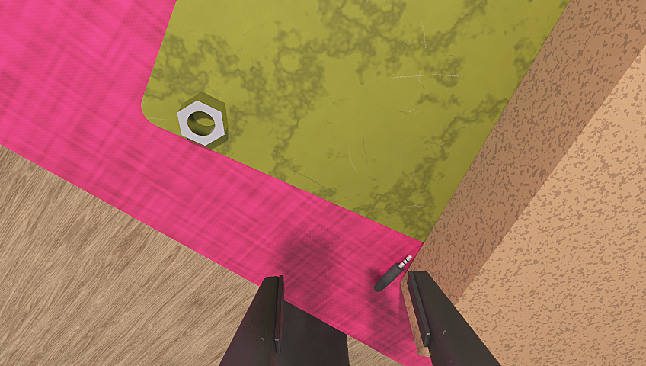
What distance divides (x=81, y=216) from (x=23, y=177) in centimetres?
19.8

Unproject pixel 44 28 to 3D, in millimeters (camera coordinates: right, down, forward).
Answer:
(-153, -85, 231)

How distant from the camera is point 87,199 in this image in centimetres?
132.5

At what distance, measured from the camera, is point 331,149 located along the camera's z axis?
27.8 centimetres

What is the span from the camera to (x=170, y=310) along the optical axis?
163.3 cm

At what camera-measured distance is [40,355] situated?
69.50 inches

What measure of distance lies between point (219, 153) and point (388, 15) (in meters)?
0.14

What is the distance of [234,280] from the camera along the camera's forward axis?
1.55 m

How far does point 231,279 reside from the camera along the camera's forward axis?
1547 millimetres

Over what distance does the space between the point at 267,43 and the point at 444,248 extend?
0.18m

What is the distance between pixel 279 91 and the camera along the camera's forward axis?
0.25m

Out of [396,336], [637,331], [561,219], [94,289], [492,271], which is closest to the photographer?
[561,219]

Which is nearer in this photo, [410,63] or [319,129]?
[410,63]

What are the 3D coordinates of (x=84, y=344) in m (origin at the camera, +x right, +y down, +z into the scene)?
(-0.982, 0.665, 1.732)

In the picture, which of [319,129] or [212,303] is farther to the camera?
[212,303]

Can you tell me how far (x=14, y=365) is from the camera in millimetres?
1798

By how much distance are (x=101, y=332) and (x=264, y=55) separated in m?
1.81
